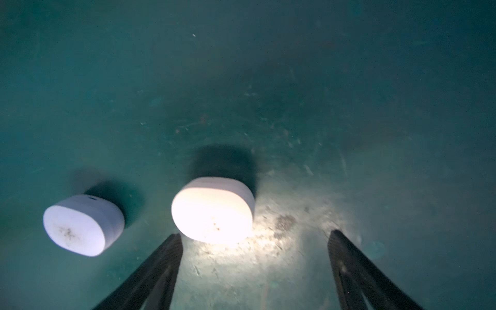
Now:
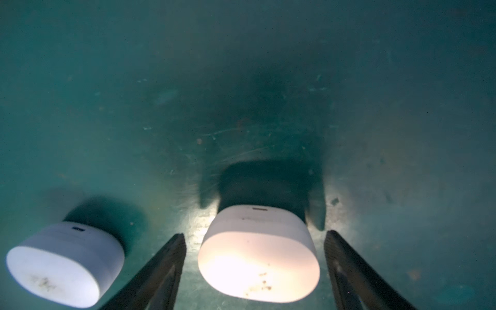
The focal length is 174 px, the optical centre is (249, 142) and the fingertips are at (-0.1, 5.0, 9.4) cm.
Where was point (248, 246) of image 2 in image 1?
[203, 197]
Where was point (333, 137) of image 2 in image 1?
[264, 126]
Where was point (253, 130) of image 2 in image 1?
[212, 122]
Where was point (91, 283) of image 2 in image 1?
[99, 233]
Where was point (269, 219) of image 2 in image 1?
[220, 182]
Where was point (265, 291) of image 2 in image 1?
[215, 231]
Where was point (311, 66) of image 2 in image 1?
[245, 79]
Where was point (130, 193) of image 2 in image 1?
[130, 172]
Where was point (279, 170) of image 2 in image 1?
[231, 151]
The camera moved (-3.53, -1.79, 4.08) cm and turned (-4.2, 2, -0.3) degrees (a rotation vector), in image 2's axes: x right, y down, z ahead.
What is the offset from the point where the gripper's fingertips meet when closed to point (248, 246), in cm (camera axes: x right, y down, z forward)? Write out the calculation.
Same point in image 1: (203, 197)
Lens distortion: small
Without the rotation = (203, 197) rotated by (4.2, -2, 0.3) degrees = (197, 183)
Disparity in y = 183 - 246 = -63 px
Pixels from centre = 183 - 142 = 41 px
Depth = (focal length × move down - pixels from centre × move ahead) / disparity = (174 × (-1.79) - 41 × 4.08) / (-63) = (-311.46 - 167.28) / (-63) = -478.74 / (-63) = 7.6 cm
Right of the camera ≈ 0.0 cm
Down from the camera ≈ 4.3 cm
Offset = (right, down, depth) - fingertips = (0.0, 4.3, 7.6) - (-0.1, 5.0, 9.4) = (0.1, -0.7, -1.8) cm
Between the fingers? maybe
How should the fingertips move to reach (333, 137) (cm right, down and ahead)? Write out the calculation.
Same point in image 1: (264, 126)
Lens distortion: small
Without the rotation = (264, 126) rotated by (4.2, -2, 0.3) degrees = (258, 113)
Disparity in x = 258 - 333 = -75 px
Pixels from centre = 258 - 249 = 9 px
Depth = (focal length × move right - pixels from centre × move ahead) / disparity = (174 × (-3.53) - 9 × 4.08) / (-75) = (-614.22 - 36.72) / (-75) = -650.94 / (-75) = 8.7 cm
Right of the camera = (x - centre x) × depth / focal length = (333 - 249) × 8.7 / 174 = 4.2 cm
Down from the camera = (y - centre y) × depth / focal length = (137 - 142) × 8.7 / 174 = -0.2 cm
Offset = (right, down, depth) - fingertips = (4.2, -0.2, 8.7) - (-0.1, 5.0, 9.4) = (4.3, -5.2, -0.7) cm
Between the fingers? no
